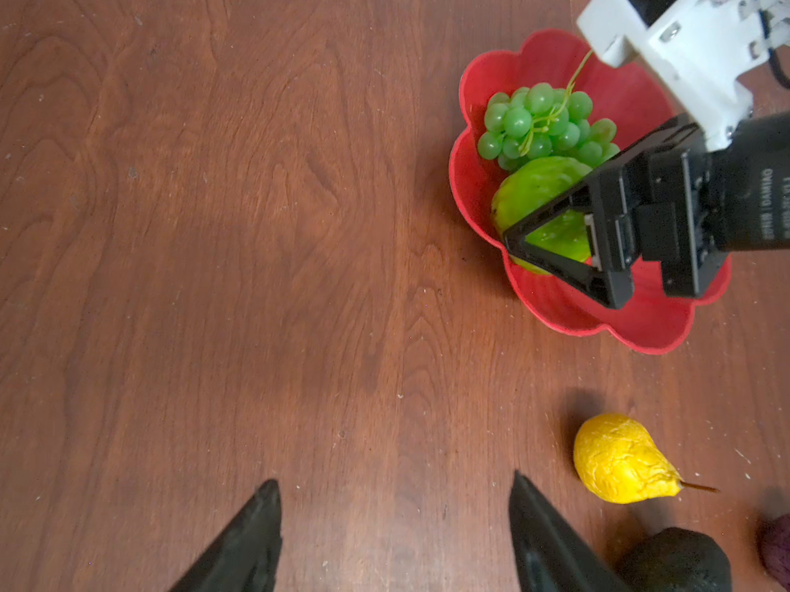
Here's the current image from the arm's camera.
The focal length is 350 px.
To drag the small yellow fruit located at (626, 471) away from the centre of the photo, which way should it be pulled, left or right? Right.
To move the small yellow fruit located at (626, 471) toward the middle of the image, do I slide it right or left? Left.
